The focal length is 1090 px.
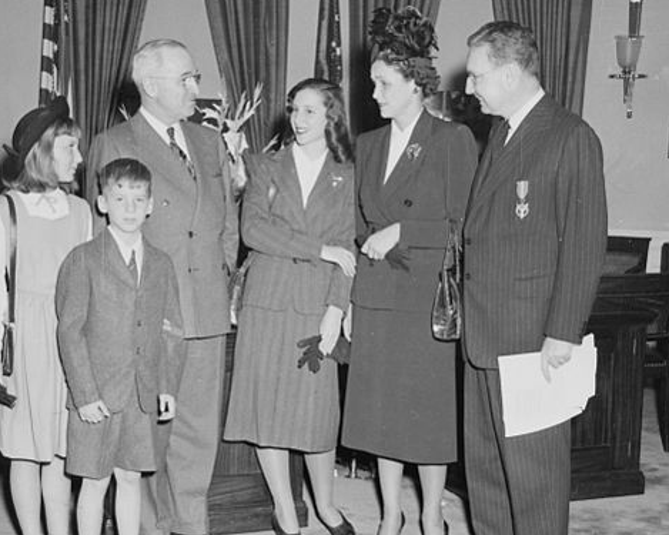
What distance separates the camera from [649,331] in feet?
17.9

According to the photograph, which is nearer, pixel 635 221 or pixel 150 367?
pixel 150 367

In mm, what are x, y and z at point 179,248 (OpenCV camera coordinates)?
(-513, -61, 3565)

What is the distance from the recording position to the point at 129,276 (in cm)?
330

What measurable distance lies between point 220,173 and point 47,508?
4.14 ft

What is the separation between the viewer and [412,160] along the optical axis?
3563mm

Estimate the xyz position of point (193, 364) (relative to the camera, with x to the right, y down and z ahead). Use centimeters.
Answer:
(-48, 33, 366)

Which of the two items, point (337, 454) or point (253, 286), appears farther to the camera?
point (337, 454)

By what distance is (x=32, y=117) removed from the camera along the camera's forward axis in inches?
131

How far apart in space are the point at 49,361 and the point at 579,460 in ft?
7.84

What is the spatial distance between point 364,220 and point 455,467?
1404 millimetres

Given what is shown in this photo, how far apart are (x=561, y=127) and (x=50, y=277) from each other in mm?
1614

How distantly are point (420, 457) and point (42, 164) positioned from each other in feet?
5.06

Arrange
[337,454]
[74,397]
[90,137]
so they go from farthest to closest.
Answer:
[90,137] > [337,454] > [74,397]

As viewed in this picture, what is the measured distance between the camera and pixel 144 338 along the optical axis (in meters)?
3.35

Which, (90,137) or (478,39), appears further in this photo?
(90,137)

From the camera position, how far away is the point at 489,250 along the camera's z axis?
11.0ft

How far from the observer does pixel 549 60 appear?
7.83 metres

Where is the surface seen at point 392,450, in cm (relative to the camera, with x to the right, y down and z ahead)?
(19, 61, 362)

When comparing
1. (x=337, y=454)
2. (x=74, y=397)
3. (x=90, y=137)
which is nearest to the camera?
(x=74, y=397)

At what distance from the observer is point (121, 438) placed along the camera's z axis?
3.38 m

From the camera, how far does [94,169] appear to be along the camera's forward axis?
3.53 meters

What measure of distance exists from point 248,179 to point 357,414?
896mm
